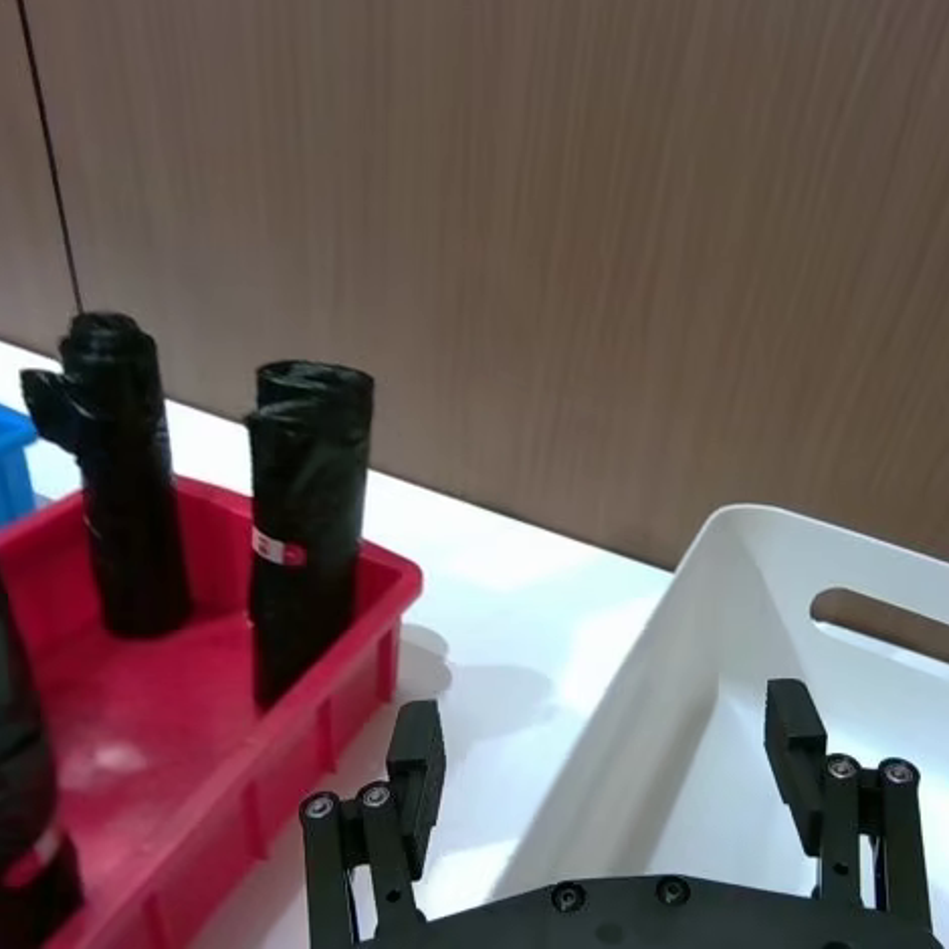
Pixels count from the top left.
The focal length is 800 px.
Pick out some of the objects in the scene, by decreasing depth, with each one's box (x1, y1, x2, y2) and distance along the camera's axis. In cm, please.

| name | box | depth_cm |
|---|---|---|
| black plastic bag roll | [22, 313, 190, 636] | 33.7 |
| black plastic bag roll | [246, 361, 374, 707] | 31.0 |

